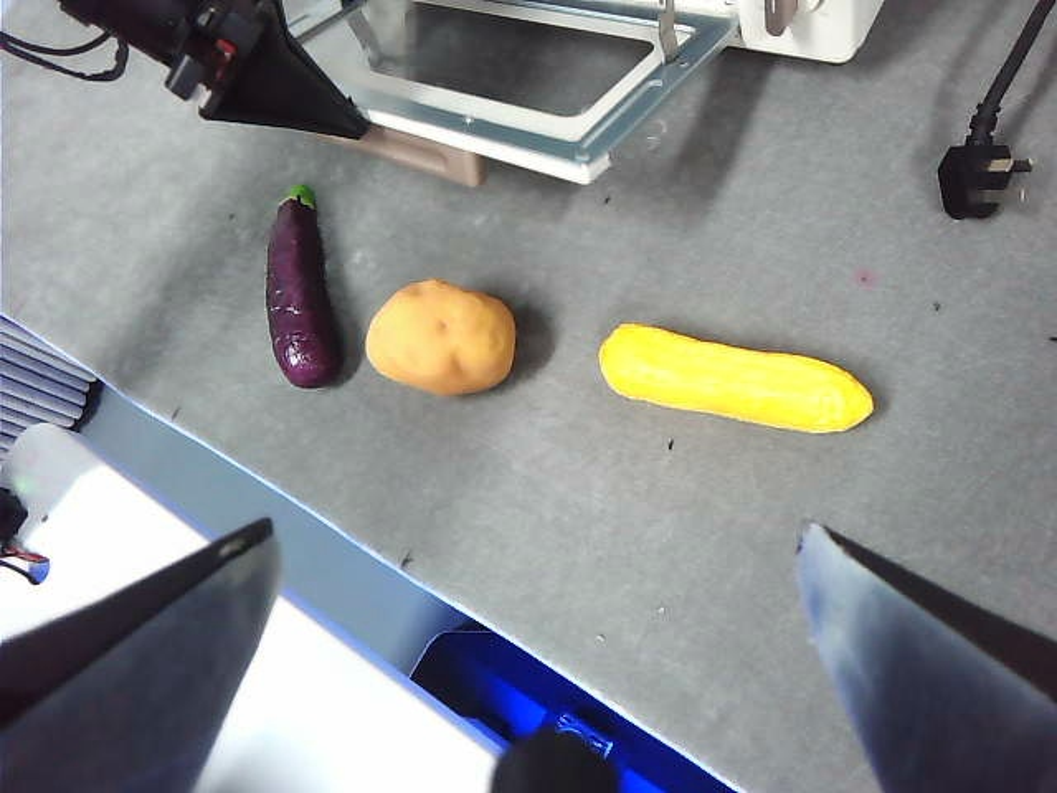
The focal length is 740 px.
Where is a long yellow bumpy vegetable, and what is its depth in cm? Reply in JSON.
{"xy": [735, 377], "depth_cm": 35.7}
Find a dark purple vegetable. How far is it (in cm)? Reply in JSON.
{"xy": [303, 296], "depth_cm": 47.3}
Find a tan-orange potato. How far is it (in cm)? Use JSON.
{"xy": [440, 336], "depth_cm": 40.1}
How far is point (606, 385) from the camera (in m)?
0.417
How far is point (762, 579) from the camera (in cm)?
35.6
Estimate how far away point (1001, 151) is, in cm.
35.5
